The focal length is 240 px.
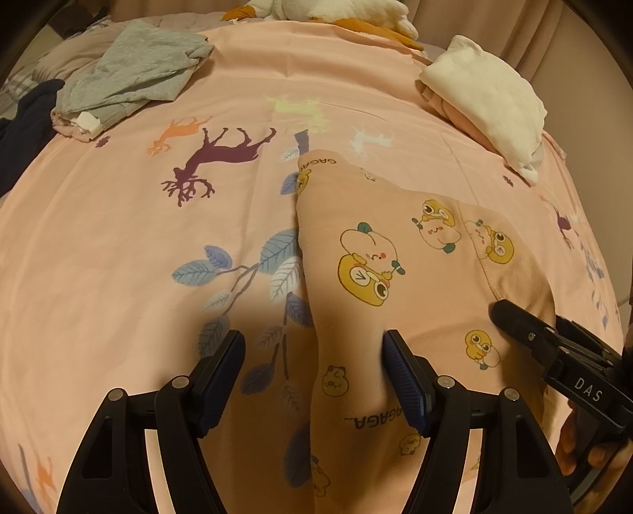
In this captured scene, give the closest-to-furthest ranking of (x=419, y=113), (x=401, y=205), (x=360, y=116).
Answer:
(x=401, y=205) < (x=360, y=116) < (x=419, y=113)

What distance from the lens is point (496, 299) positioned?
0.14 m

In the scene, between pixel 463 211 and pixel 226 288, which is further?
pixel 463 211

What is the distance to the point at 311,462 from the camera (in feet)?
0.30

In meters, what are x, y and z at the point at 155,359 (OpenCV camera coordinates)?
(-0.092, 0.051, 0.112)

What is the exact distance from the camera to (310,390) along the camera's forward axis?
12.1 cm

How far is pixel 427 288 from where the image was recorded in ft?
0.44

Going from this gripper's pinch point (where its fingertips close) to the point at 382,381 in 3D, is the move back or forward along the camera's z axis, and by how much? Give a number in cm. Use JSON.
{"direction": "back", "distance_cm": 3.4}

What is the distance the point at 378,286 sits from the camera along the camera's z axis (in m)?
0.12

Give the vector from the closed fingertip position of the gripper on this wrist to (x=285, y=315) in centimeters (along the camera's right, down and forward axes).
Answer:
(-1.7, -0.9, 0.9)

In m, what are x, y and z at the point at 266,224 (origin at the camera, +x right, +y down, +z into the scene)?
(-0.034, -0.033, 0.167)

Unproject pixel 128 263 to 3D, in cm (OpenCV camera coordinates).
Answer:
(-13.1, -0.5, 13.4)

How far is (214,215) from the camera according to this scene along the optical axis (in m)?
0.17

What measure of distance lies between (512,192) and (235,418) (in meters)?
0.43

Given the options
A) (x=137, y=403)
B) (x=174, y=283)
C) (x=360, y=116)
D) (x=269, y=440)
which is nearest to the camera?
(x=137, y=403)

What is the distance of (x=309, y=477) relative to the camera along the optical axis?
0.313 ft

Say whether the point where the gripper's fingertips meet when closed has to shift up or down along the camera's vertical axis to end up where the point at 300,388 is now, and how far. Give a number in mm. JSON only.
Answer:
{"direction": "down", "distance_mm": 28}

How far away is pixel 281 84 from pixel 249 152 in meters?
0.20

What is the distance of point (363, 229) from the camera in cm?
13.6

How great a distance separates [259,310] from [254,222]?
6.5 centimetres

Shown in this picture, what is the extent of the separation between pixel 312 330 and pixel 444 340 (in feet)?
0.25

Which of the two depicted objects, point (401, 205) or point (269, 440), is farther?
point (401, 205)

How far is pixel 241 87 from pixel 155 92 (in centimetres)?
13.3

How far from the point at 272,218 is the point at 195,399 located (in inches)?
5.19

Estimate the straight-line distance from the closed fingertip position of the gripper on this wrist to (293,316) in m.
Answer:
0.02

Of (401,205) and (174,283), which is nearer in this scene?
(174,283)

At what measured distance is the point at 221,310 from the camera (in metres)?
0.13
